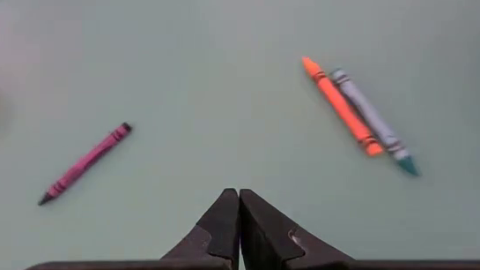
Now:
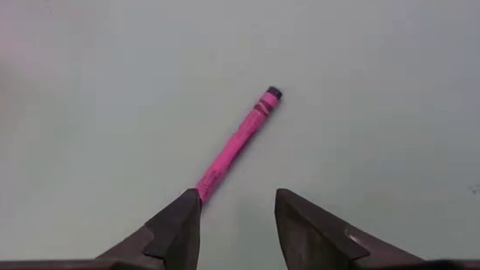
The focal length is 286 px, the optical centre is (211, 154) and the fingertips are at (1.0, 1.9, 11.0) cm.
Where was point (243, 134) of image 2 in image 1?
[99, 148]
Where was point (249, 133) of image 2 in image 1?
[103, 148]
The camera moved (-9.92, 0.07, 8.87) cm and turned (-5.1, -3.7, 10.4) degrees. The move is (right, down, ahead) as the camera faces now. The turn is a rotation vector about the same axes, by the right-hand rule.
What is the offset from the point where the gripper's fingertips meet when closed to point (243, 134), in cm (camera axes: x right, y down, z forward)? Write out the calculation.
Same point in image 1: (99, 148)
Lens distortion: small
With the camera's turn undone = (99, 148) rotated by (5.1, 3.7, -10.4) degrees = (118, 141)
Disparity in x = 118 - 243 = -125 px
Pixels from centre = 118 - 211 = -93 px
Depth = (focal length × move right - pixels from centre × move ahead) / disparity = (286 × (-9.92) - (-93) × 8.87) / (-125) = (-2837.12 - (-824.91)) / (-125) = -2012.21 / (-125) = 16.1 cm
Right of the camera = (x - centre x) × depth / focal length = (243 - 211) × 16.1 / 286 = 1.8 cm
Down from the camera = (y - centre y) × depth / focal length = (134 - 154) × 16.1 / 286 = -1.1 cm
From the fingertips = (right, down, depth) - fingertips = (1.8, -1.1, 16.1) - (1.0, 1.9, 11.0) = (0.8, -3.0, 5.1) cm
Would closing now pinch that exact spot? no
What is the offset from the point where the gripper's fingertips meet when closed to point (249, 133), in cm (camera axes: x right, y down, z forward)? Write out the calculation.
Same point in image 1: (103, 148)
Lens distortion: small
With the camera's turn undone = (103, 148) rotated by (5.1, 3.7, -10.4) degrees = (122, 141)
Disparity in x = 122 - 249 = -127 px
Pixels from centre = 122 - 211 = -89 px
Depth = (focal length × move right - pixels from centre × move ahead) / disparity = (286 × (-9.92) - (-89) × 8.87) / (-127) = (-2837.12 - (-789.43)) / (-127) = -2047.69 / (-127) = 16.1 cm
Right of the camera = (x - centre x) × depth / focal length = (249 - 211) × 16.1 / 286 = 2.1 cm
Down from the camera = (y - centre y) × depth / focal length = (133 - 154) × 16.1 / 286 = -1.2 cm
From the fingertips = (right, down, depth) - fingertips = (2.1, -1.2, 16.1) - (1.0, 1.9, 11.0) = (1.1, -3.1, 5.1) cm
Would closing now pinch that exact spot? no
